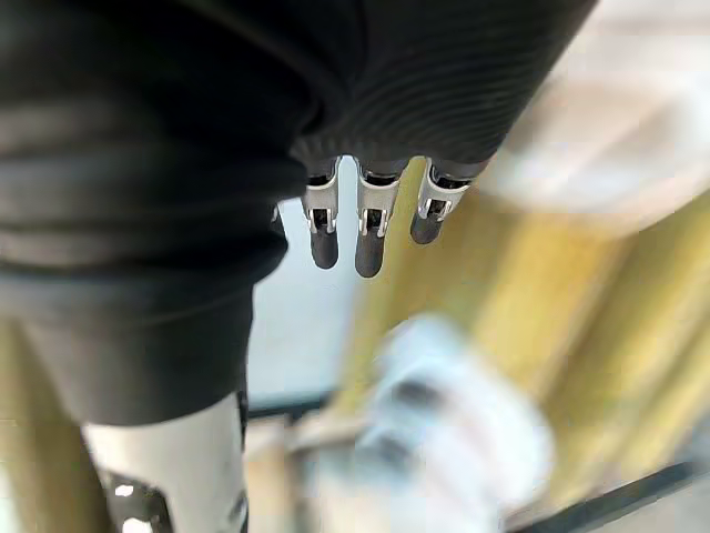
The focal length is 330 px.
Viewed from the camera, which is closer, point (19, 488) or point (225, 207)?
point (225, 207)

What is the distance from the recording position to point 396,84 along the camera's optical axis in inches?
2.26

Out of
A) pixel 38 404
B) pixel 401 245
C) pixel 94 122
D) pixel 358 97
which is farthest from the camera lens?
pixel 401 245

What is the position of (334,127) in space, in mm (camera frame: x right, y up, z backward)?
(-2, 29, -66)

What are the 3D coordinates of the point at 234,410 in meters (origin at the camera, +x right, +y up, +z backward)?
(-0.021, -0.025, -0.064)

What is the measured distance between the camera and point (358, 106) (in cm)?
6.1

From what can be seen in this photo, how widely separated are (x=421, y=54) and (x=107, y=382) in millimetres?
68

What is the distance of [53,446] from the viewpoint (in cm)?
17.5

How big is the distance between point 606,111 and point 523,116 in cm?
6.6

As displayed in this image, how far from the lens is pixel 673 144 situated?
0.547ft

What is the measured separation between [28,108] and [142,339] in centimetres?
3.0

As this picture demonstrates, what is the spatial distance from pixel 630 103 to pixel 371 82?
8.23 inches

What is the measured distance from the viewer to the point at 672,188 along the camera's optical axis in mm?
170

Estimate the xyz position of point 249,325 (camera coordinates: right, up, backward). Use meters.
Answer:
(-0.018, -0.009, -0.062)

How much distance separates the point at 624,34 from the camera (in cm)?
18.4

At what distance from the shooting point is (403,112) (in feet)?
0.211

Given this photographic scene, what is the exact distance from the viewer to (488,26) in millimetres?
48

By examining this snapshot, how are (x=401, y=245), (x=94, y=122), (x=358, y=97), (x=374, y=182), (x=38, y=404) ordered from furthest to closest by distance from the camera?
(x=401, y=245) > (x=38, y=404) > (x=374, y=182) > (x=358, y=97) > (x=94, y=122)

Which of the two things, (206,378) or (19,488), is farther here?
(19,488)

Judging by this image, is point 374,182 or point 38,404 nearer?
point 374,182

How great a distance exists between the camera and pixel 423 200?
142 mm

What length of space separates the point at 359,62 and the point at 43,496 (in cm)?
25.7

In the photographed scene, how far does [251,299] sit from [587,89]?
25.0 centimetres
